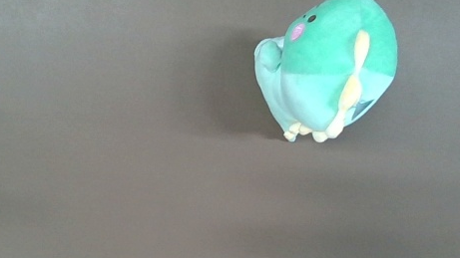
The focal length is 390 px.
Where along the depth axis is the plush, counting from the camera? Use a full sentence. The range from the camera to the plush is 34.2 centimetres.
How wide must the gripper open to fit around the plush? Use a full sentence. The plush is roughly 10.9 centimetres across.
